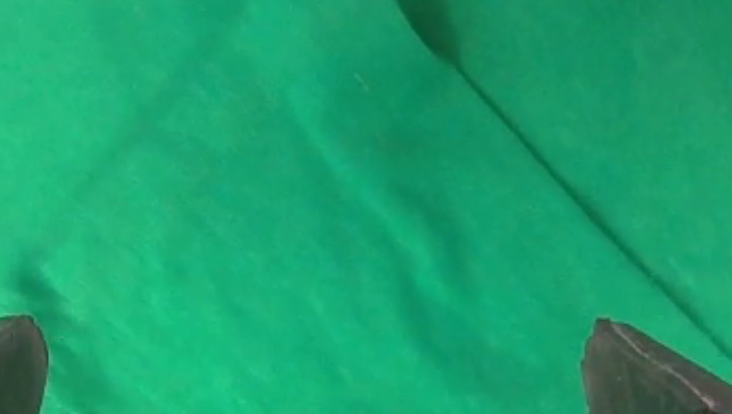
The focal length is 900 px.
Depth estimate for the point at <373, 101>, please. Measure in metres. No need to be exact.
0.24 metres
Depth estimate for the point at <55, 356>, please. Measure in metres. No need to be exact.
0.29 metres
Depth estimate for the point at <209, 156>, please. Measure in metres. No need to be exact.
0.26 metres
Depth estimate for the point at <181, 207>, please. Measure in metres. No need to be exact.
0.26 metres
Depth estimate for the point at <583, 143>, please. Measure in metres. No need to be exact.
0.23 metres
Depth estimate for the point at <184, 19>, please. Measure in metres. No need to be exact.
0.25 metres
